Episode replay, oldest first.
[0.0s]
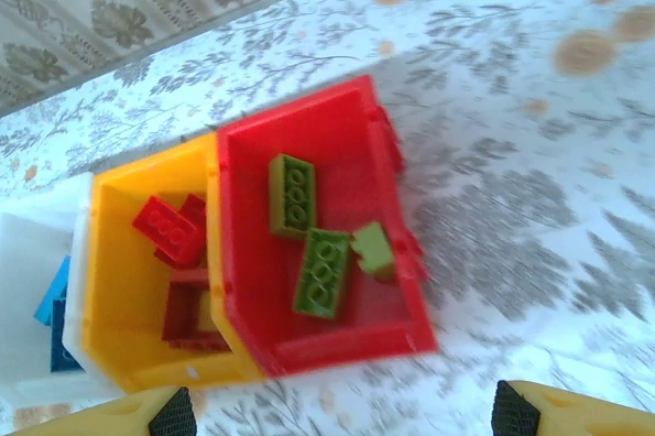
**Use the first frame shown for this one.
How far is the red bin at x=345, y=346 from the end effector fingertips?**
7.3 inches

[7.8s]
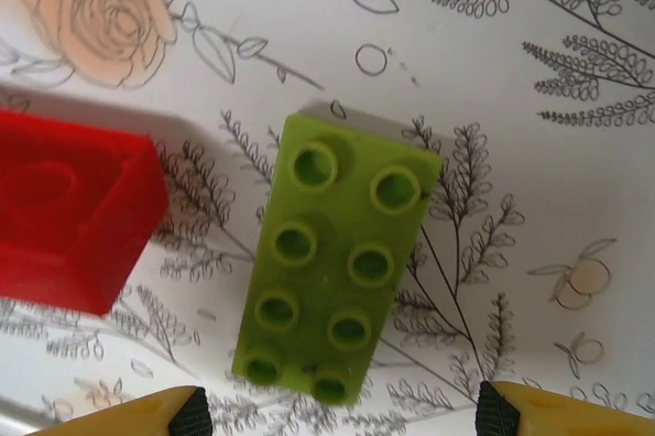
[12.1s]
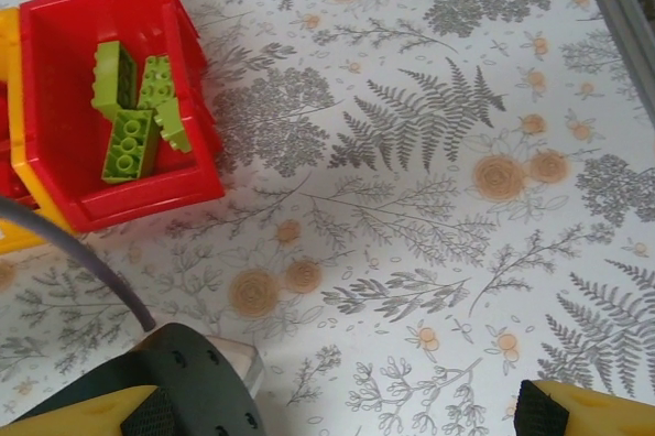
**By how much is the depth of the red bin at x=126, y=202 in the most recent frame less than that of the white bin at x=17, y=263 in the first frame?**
2.6 inches

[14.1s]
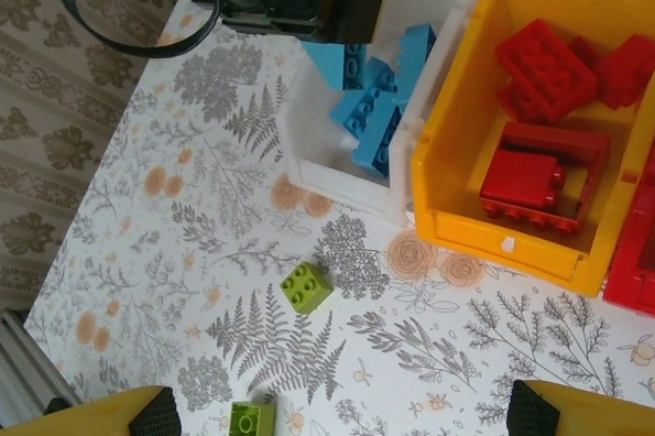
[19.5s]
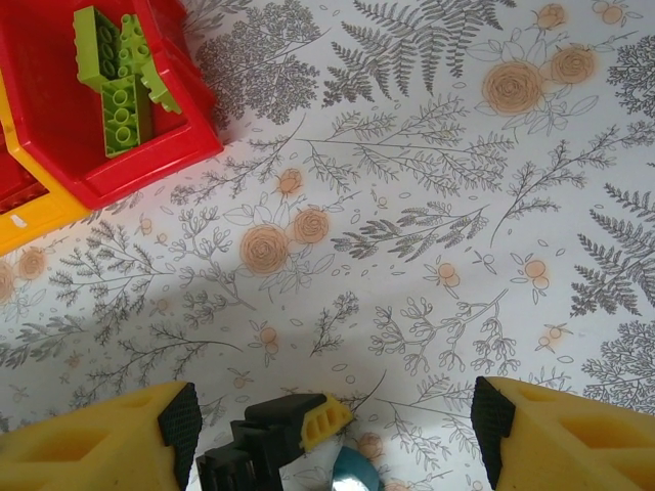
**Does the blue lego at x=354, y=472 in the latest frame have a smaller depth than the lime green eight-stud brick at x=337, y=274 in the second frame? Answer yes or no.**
no

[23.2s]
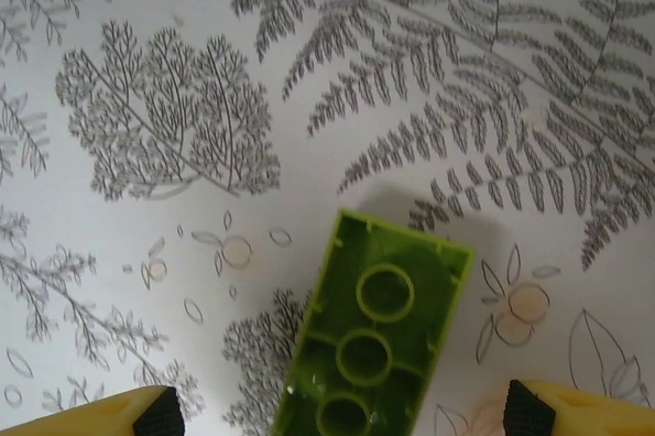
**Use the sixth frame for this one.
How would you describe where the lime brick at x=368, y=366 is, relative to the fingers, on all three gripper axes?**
right: 0.2 inches / up: 0.0 inches / forward: 0.4 inches

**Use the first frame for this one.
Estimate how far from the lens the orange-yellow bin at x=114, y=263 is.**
13.3 inches

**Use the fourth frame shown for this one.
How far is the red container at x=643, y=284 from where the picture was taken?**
8.7 inches

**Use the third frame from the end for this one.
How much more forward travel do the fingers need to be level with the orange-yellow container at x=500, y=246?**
6.8 inches

